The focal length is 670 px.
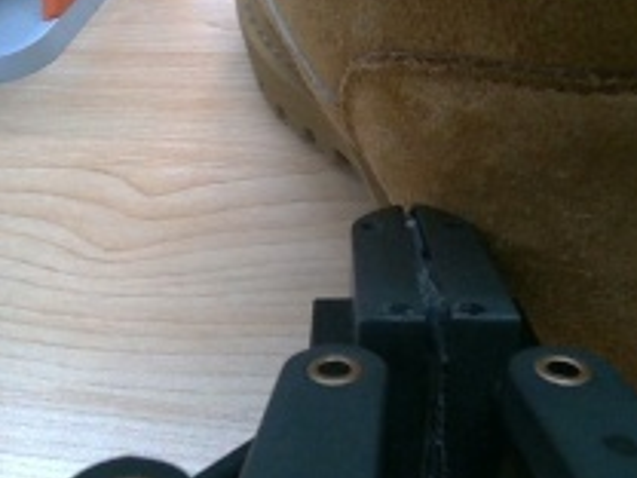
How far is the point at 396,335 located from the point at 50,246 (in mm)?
174

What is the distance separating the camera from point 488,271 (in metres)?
0.084

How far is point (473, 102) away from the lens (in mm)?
100

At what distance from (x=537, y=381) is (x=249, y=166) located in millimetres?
172

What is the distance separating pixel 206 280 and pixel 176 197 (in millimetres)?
40

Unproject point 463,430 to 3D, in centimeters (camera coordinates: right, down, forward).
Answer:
(1.7, 2.3, 7.9)

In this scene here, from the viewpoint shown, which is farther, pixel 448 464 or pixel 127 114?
pixel 127 114

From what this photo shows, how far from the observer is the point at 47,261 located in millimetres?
217

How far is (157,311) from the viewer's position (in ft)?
0.638

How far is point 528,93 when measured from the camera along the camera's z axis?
0.307 feet

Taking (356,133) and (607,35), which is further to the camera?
(356,133)

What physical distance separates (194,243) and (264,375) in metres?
0.056

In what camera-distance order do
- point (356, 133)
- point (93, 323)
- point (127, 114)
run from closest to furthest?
point (356, 133), point (93, 323), point (127, 114)

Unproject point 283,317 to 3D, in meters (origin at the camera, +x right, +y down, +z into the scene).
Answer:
(-0.009, 0.021, 0.184)

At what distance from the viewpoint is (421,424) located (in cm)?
8.1

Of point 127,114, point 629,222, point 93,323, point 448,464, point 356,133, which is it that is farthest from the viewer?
point 127,114

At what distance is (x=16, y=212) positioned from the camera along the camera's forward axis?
0.776ft

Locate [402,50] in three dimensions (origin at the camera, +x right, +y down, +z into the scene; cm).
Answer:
(1.3, -3.0, 10.4)

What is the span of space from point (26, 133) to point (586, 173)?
0.773 ft

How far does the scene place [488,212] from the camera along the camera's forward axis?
0.092m

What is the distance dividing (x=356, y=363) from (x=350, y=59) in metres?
0.062

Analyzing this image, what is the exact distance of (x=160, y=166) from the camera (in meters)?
0.239

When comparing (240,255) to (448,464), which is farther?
(240,255)
